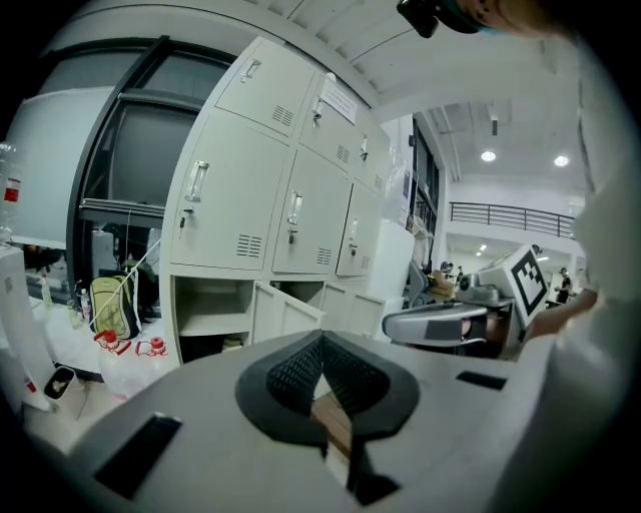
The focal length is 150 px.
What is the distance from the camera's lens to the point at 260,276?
455 mm

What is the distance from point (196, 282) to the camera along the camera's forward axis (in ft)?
2.067

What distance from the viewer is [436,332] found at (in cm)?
11.5

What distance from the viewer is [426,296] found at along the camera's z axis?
11.692 feet

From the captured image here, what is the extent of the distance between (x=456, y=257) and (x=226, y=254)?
7239 mm

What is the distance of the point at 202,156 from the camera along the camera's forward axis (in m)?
0.291

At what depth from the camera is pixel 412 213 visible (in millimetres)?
2946

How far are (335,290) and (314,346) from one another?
0.539 meters

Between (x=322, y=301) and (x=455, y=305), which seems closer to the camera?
(x=455, y=305)

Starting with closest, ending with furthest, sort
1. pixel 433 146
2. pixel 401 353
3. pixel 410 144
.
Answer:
1. pixel 401 353
2. pixel 410 144
3. pixel 433 146

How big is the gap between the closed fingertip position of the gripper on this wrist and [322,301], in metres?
0.556

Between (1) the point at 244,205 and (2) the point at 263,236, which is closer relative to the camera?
(1) the point at 244,205

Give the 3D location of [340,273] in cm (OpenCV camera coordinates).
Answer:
(8.4, 7.4, 67.0)

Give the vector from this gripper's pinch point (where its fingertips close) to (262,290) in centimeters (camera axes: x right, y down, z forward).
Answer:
(-18.8, 5.0, 33.5)

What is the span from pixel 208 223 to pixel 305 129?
0.461 meters

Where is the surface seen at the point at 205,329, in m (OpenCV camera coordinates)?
(-0.404, 0.255, 0.425)

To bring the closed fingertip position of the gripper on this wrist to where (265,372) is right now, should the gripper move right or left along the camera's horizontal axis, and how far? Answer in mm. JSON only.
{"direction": "left", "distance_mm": 31}

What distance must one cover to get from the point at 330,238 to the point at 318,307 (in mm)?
319

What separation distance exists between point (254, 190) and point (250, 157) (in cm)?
10.0

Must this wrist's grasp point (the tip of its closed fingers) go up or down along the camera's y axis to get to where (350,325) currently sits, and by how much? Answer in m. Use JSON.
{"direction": "down", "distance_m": 0.225}

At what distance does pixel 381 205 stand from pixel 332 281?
0.522 meters

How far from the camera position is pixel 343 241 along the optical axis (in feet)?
2.141

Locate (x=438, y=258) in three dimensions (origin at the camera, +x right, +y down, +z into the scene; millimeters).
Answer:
(4192, 53, 4646)

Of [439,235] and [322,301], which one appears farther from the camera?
[439,235]

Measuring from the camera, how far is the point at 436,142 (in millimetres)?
3533

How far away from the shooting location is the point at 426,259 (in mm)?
2331

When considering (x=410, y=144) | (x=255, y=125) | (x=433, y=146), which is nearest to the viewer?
(x=255, y=125)
